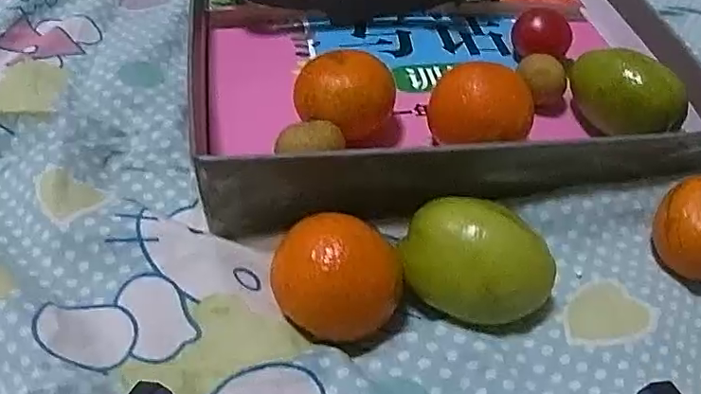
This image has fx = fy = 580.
1. Along the viewing direction, how far away is the shallow grey box located at (249, 196)?
18.3 cm
2. How much jaw opening does the green fruit located at (475, 260) require?
4.9 cm
3. camera to the green fruit located at (475, 260) distance pls
17.4 cm
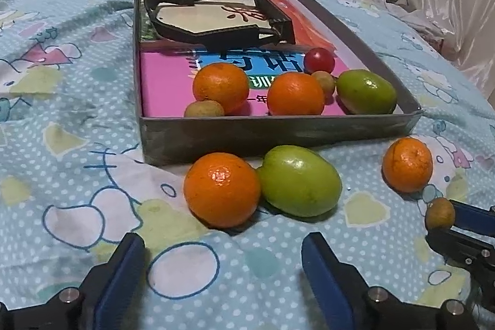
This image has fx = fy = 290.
4. Along the viewing direction, how far away is the green fruit located at (301, 184)?
14.7 cm
5. camera to the mandarin located at (221, 184) distance pls
13.6 cm
